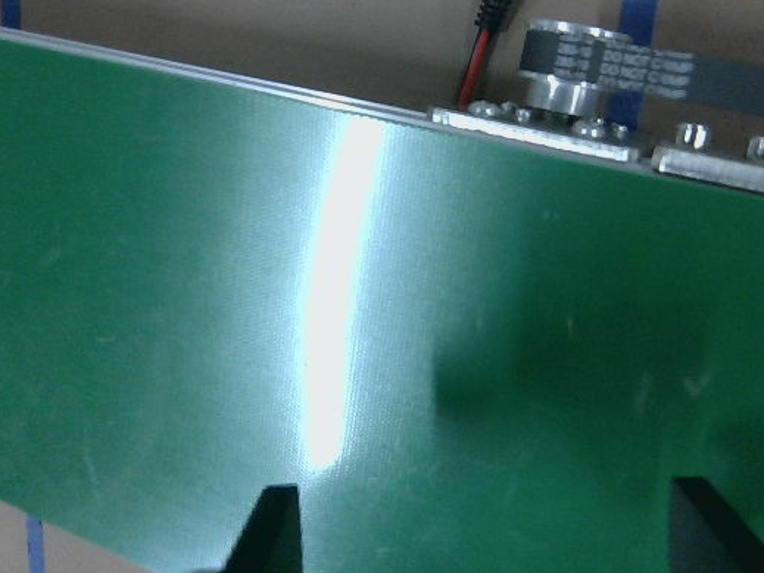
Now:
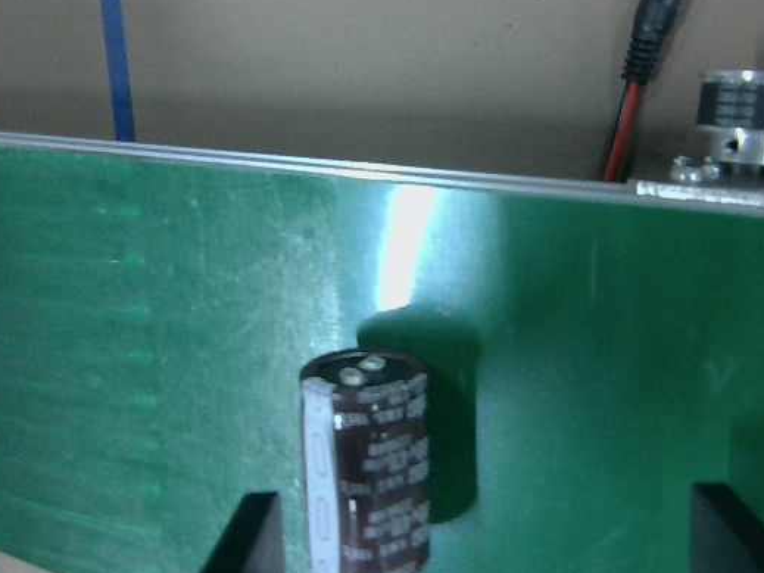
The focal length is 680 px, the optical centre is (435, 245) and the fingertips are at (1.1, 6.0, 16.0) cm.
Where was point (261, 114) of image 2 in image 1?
[142, 18]
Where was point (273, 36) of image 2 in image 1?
out of view
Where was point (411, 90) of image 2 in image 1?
[284, 12]
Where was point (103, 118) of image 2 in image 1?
out of view
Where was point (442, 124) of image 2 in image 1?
[308, 49]
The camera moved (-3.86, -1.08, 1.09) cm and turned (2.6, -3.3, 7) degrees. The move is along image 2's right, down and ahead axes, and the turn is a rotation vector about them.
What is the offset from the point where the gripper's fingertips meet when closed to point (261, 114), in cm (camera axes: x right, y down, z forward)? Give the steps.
Same point in image 1: (142, 18)
Lens distortion: small
Corrected for the turn = (142, 18) rotated by (-2.6, 3.3, -7) degrees = (168, 90)
Parallax in x = 168 − 261 = -93 px
Pixels from centre = 168 − 435 = -267 px
Depth = (focal length × move right − pixels from centre × move ahead) ÷ parallax = (680 × (-3.86) − (-267) × 1.09) ÷ (-93) = (-2624.8 − (-291.03)) ÷ (-93) = -2333.77 ÷ (-93) = 25.1 cm
Right of the camera = (x − centre x) × depth ÷ focal length = (261 − 435) × 25.1 ÷ 680 = -6.4 cm
Down from the camera = (y − centre y) × depth ÷ focal length = (114 − 245) × 25.1 ÷ 680 = -4.8 cm
Offset = (right, down, depth) − fingertips = (-6.4, -4.8, 25.1) − (1.1, 6.0, 16.0) = (-7.5, -10.8, 9.1) cm
Would the fingertips close on that exact spot? no
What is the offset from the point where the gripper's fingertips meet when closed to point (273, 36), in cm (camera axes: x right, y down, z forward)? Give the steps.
Same point in image 1: out of view, so can't triangulate
Depth ≈ 24.5 cm
Right of the camera = (x − centre x) × depth ÷ focal length = (273 − 435) × 24.5 ÷ 680 = -5.8 cm
Down from the camera = (y − centre y) × depth ÷ focal length = (36 − 245) × 24.5 ÷ 680 = -7.5 cm
Offset = (right, down, depth) − fingertips = (-5.8, -7.5, 24.5) − (1.1, 6.0, 16.0) = (-6.9, -13.5, 8.5) cm
Would the fingertips close on that exact spot? no
